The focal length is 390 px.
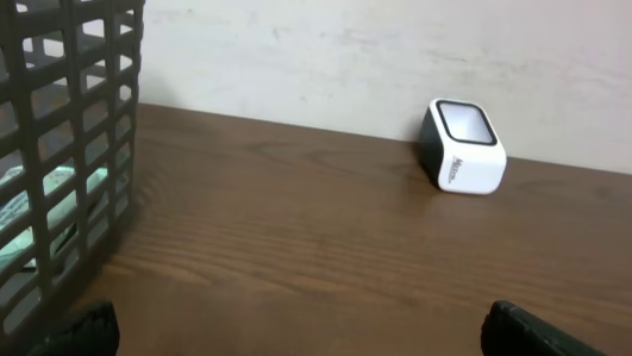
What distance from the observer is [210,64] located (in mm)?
569

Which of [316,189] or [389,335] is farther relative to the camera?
[316,189]

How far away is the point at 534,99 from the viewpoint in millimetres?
617

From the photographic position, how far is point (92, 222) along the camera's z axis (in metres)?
0.254

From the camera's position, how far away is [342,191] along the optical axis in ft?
1.545

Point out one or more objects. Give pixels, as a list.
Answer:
- basket wall (33, 112)

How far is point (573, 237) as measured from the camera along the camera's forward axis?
0.477 m

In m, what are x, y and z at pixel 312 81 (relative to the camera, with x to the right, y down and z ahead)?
(-0.006, -0.146, 0.588)

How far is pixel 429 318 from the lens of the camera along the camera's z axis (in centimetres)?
32.0

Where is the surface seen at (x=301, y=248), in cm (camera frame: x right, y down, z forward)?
(-1.4, 6.7, 36.7)

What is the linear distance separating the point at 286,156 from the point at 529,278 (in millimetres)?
312

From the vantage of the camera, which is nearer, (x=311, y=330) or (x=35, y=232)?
(x=35, y=232)

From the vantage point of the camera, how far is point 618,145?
0.665 meters

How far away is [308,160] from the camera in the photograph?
0.523 metres

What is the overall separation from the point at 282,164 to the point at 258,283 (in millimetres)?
211

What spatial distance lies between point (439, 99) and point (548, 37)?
6.62 inches

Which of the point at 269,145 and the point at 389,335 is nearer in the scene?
the point at 389,335
